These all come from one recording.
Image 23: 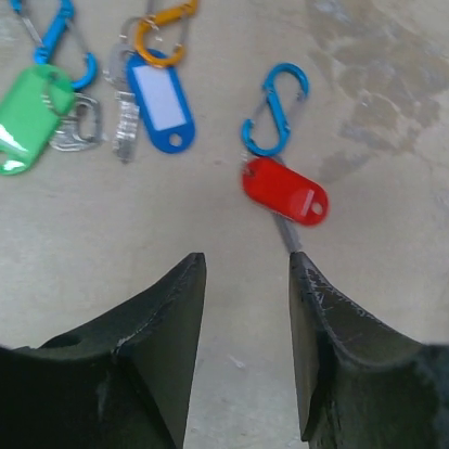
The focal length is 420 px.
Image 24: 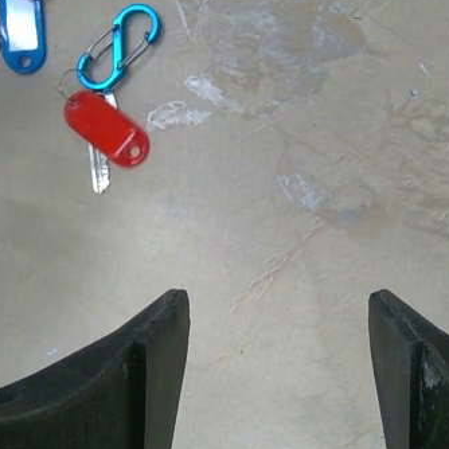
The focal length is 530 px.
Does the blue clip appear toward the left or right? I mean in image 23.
left
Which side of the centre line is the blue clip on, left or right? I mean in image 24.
left
